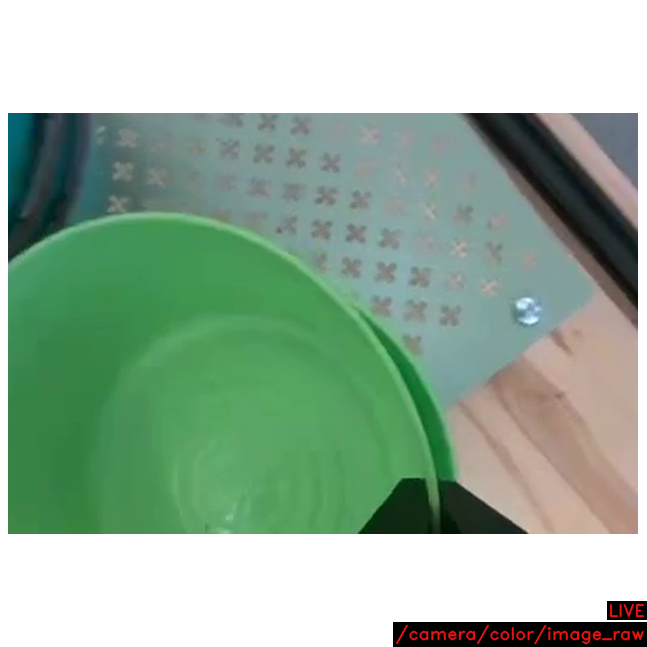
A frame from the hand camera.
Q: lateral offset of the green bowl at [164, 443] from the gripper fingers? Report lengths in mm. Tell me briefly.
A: Close to 63mm left.
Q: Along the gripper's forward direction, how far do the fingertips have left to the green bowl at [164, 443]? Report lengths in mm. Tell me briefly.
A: Close to 33mm.
